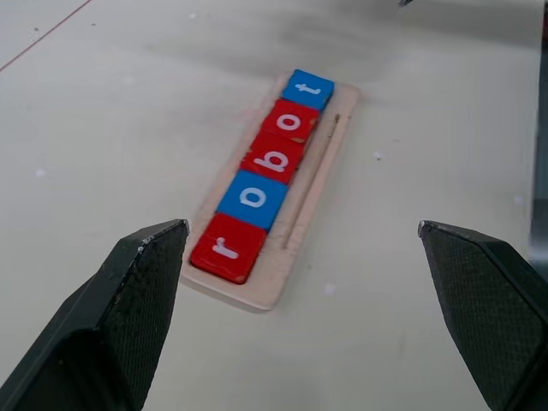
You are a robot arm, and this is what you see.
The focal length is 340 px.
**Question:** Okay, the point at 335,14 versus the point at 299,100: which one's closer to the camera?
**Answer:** The point at 299,100

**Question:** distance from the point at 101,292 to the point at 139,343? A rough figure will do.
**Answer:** 14 millimetres

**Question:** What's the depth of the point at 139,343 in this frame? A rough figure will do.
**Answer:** 68 millimetres

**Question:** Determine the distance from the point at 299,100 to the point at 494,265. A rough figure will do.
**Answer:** 179 millimetres

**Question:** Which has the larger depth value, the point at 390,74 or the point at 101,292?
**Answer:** The point at 390,74

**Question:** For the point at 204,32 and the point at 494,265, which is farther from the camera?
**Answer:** The point at 204,32

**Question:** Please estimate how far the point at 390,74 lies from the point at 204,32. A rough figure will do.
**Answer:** 148 millimetres

